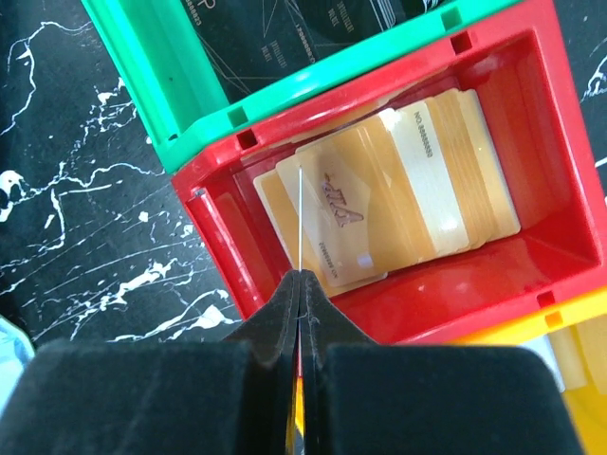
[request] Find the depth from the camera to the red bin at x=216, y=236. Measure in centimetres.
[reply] 20.0 centimetres from the camera.
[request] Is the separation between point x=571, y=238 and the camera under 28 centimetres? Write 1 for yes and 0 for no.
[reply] 1
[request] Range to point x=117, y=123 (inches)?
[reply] Roughly 9.0 inches.
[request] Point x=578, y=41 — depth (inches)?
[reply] Roughly 8.1 inches from the viewpoint.
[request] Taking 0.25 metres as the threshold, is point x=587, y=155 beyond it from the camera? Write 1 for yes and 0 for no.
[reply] 0
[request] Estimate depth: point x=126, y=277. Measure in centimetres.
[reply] Roughly 25.0 centimetres from the viewpoint.
